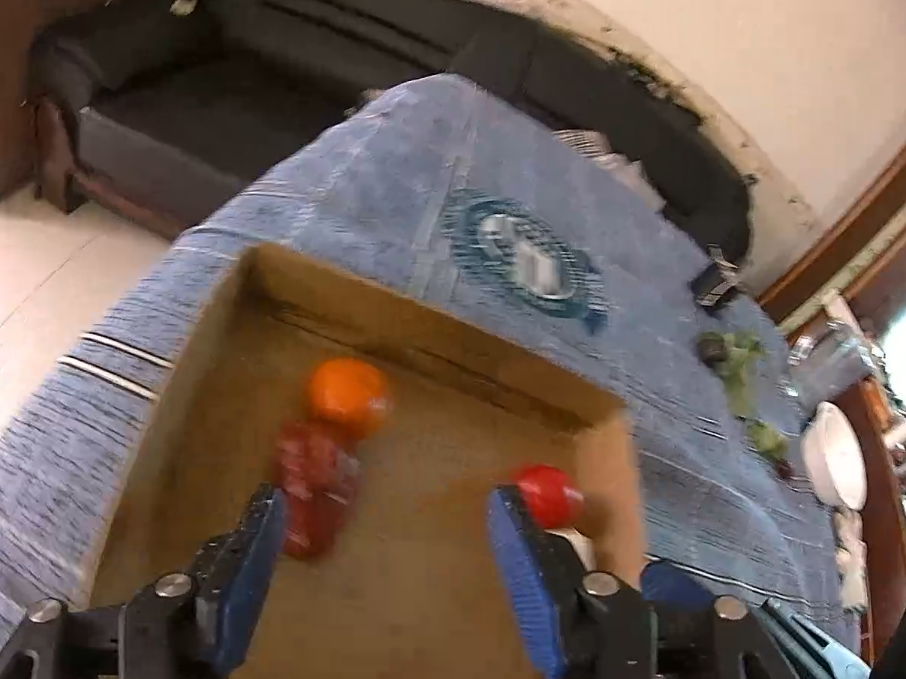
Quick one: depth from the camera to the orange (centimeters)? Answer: ~16.6cm
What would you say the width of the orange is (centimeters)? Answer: ~3.1cm
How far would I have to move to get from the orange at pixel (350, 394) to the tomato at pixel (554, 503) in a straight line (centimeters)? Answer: ~9.8cm
